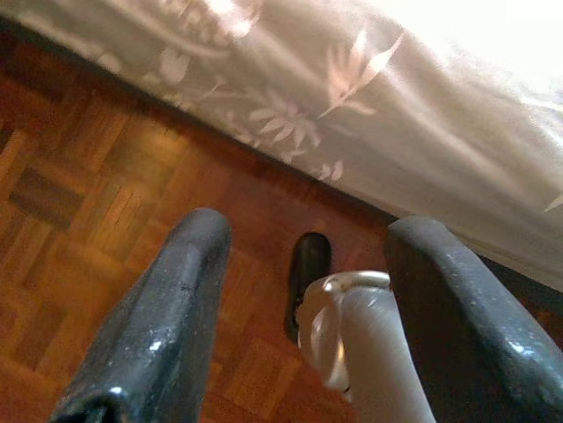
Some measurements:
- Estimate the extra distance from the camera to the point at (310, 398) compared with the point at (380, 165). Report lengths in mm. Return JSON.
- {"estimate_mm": 347}
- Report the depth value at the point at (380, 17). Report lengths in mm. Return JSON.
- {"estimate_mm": 234}
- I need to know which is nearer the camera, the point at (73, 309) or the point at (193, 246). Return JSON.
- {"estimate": "point at (193, 246)"}
